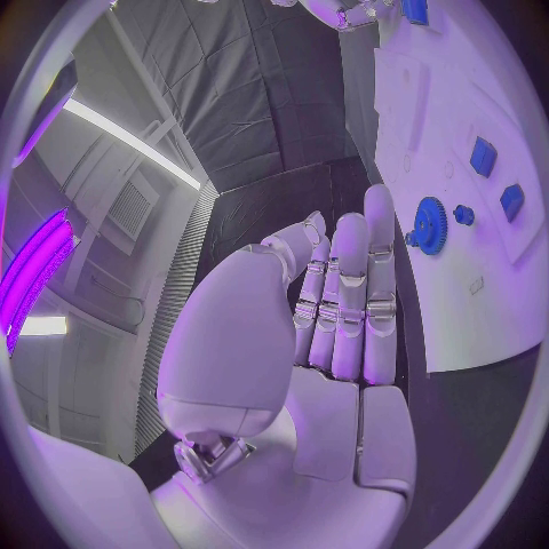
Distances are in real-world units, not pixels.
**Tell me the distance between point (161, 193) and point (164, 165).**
approx. 0.60 m

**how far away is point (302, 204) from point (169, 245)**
approx. 1.65 m

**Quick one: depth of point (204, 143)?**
approx. 1.03 m

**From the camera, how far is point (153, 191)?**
approx. 1.54 m

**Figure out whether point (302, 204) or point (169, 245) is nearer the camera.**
point (302, 204)

